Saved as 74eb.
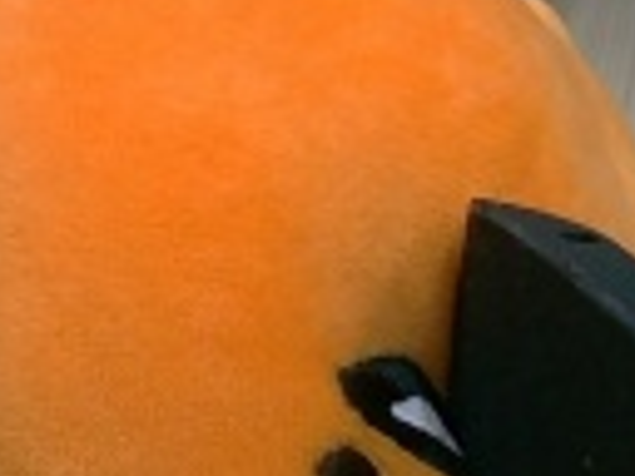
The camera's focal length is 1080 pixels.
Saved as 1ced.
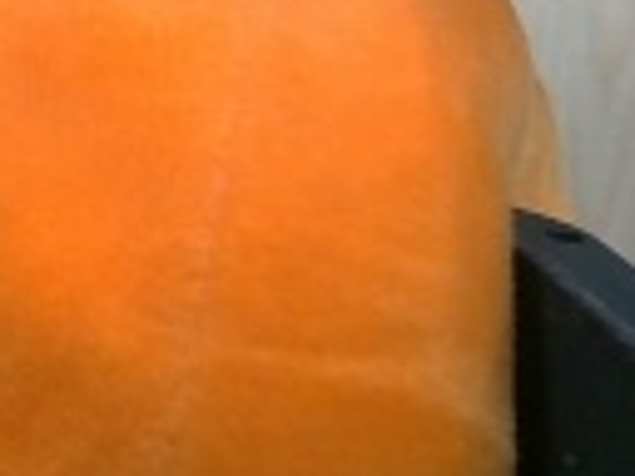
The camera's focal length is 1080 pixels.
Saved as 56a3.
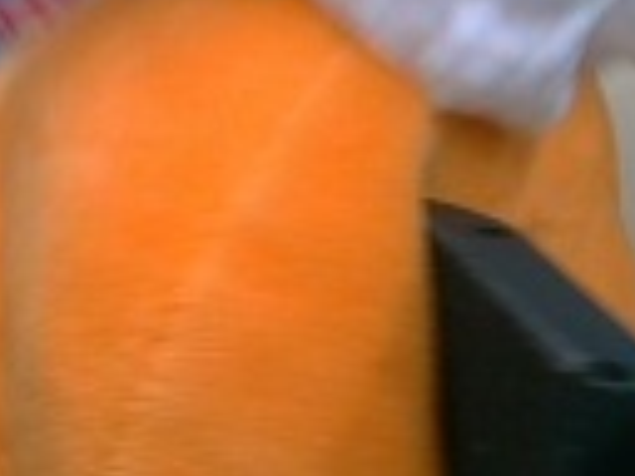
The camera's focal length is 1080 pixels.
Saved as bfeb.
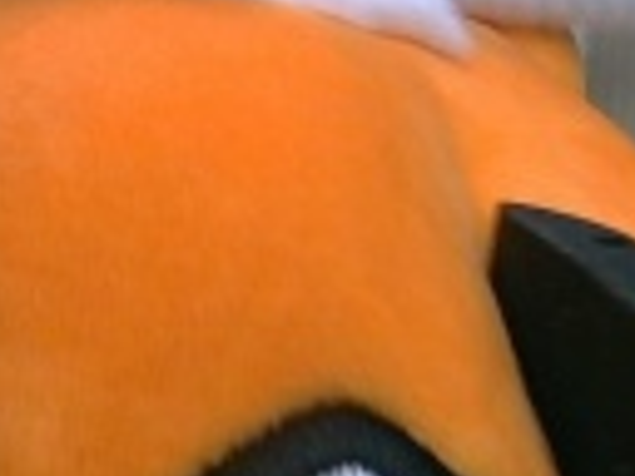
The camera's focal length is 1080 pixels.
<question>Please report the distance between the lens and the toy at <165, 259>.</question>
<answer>Around 8.4 cm.</answer>
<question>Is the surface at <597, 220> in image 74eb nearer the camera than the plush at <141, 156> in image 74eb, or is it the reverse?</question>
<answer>The plush at <141, 156> in image 74eb.</answer>
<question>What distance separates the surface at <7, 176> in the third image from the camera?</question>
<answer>Around 9.6 cm.</answer>
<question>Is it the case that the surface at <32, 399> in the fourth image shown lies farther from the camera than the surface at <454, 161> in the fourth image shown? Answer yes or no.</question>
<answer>No.</answer>
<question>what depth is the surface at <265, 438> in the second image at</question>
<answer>Around 7.7 cm.</answer>
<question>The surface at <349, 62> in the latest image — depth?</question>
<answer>Around 10.3 cm.</answer>
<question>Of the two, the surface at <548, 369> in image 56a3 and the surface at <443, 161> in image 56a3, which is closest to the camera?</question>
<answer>The surface at <548, 369> in image 56a3.</answer>
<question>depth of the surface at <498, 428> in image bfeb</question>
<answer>Around 8.8 cm.</answer>
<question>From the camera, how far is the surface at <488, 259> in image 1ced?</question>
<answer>Around 8.8 cm.</answer>
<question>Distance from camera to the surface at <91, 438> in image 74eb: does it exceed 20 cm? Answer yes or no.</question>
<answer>No.</answer>
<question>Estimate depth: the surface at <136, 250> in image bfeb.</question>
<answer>Around 8.4 cm.</answer>
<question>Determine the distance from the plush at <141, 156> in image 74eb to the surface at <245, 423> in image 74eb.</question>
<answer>Around 2.3 cm.</answer>
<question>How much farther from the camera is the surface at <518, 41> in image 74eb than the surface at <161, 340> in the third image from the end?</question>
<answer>4.4 cm.</answer>
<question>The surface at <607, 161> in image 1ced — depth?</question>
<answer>Around 24.9 cm.</answer>
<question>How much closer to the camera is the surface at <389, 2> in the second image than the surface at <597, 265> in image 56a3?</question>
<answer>2.9 cm.</answer>
